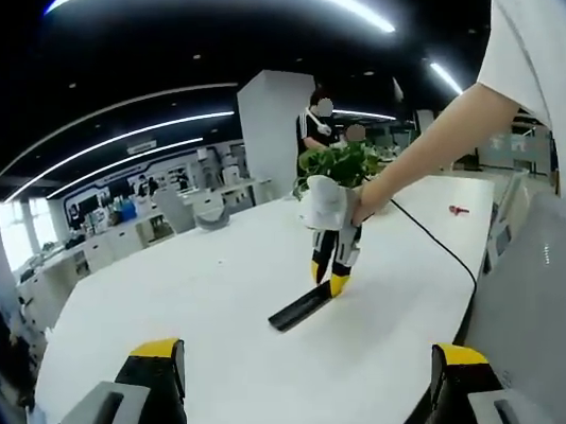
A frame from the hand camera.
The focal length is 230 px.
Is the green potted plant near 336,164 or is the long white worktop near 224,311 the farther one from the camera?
The green potted plant
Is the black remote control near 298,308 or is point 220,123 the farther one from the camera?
Point 220,123
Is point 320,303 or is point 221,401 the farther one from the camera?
Point 320,303
